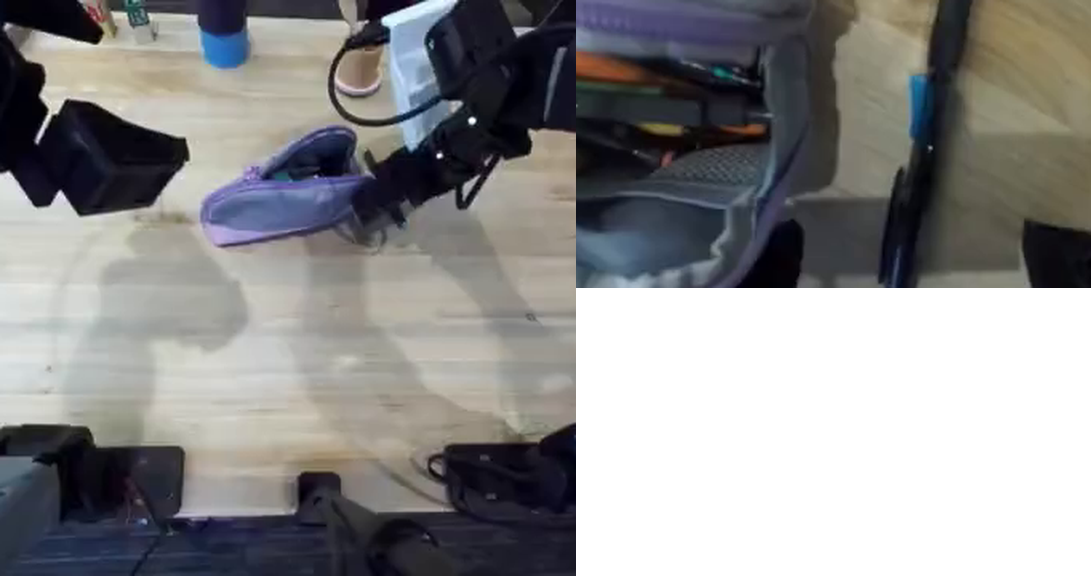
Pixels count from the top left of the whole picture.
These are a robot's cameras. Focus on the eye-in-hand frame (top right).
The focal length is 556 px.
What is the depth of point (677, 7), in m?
0.104
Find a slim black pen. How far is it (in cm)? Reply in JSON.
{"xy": [918, 157], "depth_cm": 19.6}
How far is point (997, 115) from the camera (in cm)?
19.8
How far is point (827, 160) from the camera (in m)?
0.205
